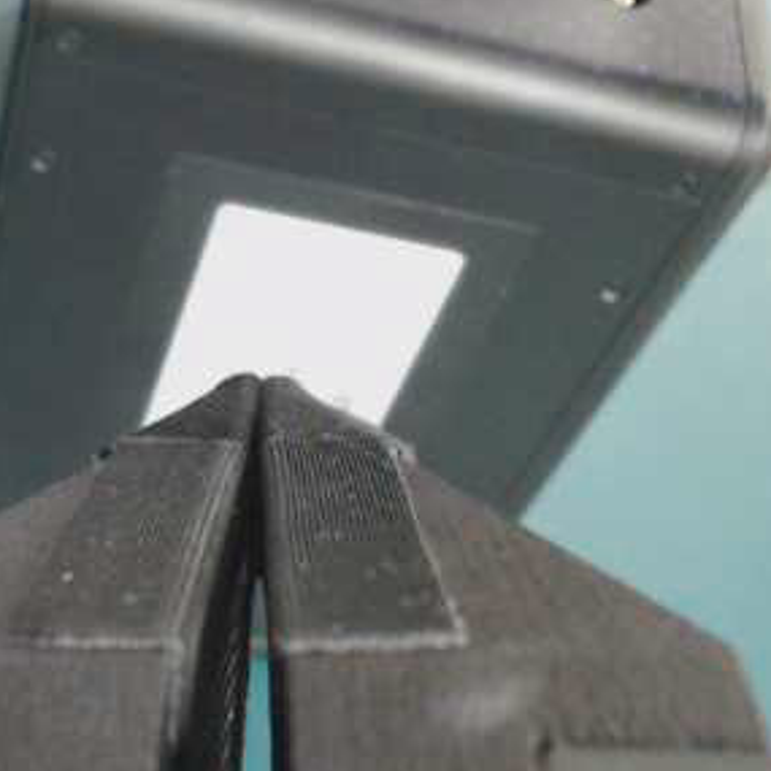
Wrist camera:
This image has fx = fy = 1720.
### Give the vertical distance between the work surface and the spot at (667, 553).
0.0cm

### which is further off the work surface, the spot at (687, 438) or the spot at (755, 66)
the spot at (755, 66)

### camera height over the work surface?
36.2cm

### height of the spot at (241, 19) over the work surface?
19.3cm

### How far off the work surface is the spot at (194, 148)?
16.8cm

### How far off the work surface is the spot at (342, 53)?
19.1cm

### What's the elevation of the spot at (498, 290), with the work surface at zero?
14.9cm

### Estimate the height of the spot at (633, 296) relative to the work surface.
15.4cm

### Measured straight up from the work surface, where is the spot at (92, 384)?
10.1cm

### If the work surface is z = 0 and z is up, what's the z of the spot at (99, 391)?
10.0cm

